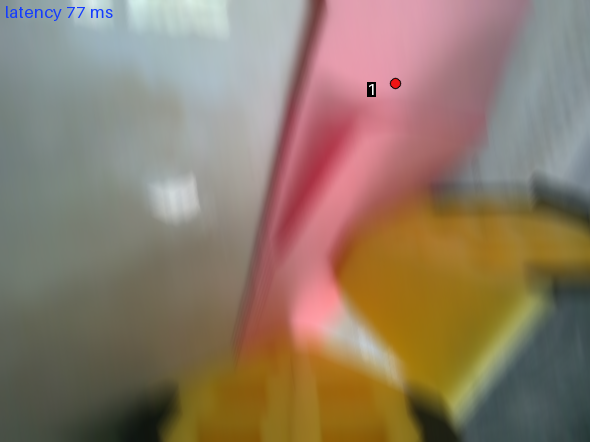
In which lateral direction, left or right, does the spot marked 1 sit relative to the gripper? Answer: right
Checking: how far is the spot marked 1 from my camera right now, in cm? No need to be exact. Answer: 8 cm
